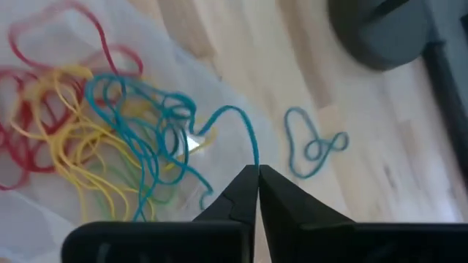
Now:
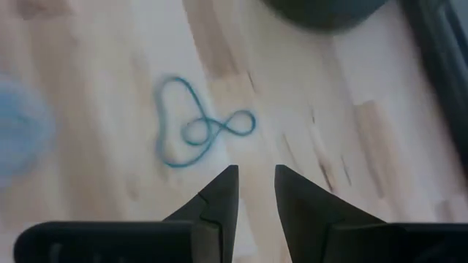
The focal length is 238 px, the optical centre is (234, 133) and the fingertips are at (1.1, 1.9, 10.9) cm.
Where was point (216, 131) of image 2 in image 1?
[325, 148]
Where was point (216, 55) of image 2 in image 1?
[317, 89]
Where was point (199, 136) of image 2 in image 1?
[315, 153]
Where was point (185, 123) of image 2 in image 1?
[306, 144]
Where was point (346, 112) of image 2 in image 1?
[395, 129]
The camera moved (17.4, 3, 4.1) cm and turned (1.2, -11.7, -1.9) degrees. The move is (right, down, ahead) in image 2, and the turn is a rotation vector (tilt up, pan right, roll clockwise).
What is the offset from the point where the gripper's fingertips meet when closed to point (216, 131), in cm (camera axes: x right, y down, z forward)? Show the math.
Match in image 1: (325, 148)
Lens distortion: small
With the camera's turn undone = (325, 148) rotated by (-1.2, 11.7, 1.9) degrees = (386, 159)
Parallax in x = 386 − 216 = 170 px
Pixels from centre = 386 − 234 = 152 px
Depth = (focal length × move right − pixels from centre × move ahead) ÷ parallax = (238 × 17.4 − 152 × 4.1) ÷ 170 = (4141.2 − 623.2) ÷ 170 = 3518 ÷ 170 = 20.7 cm
Right of the camera = (x − centre x) × depth ÷ focal length = (216 − 234) × 20.7 ÷ 238 = -1.6 cm
Down from the camera = (y − centre y) × depth ÷ focal length = (131 − 133) × 20.7 ÷ 238 = -0.2 cm
From the fingertips = (right, down, depth) − fingertips = (-1.6, -0.2, 20.7) − (1.1, 1.9, 10.9) = (-2.7, -2.1, 9.8) cm
If I closed now, would that point be between the fingertips? no
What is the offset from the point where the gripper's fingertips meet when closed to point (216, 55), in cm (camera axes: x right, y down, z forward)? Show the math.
Match in image 1: (317, 89)
Lens distortion: small
With the camera's turn undone = (317, 89) rotated by (-1.2, 11.7, 1.9) degrees = (378, 94)
Parallax in x = 378 − 216 = 162 px
Pixels from centre = 378 − 234 = 144 px
Depth = (focal length × move right − pixels from centre × move ahead) ÷ parallax = (238 × 17.4 − 144 × 4.1) ÷ 162 = (4141.2 − 590.4) ÷ 162 = 3550.8 ÷ 162 = 21.9 cm
Right of the camera = (x − centre x) × depth ÷ focal length = (216 − 234) × 21.9 ÷ 238 = -1.7 cm
Down from the camera = (y − centre y) × depth ÷ focal length = (55 − 133) × 21.9 ÷ 238 = -7.2 cm
From the fingertips = (right, down, depth) − fingertips = (-1.7, -7.2, 21.9) − (1.1, 1.9, 10.9) = (-2.8, -9.1, 11.0) cm
If I closed now, would that point be between the fingertips? no
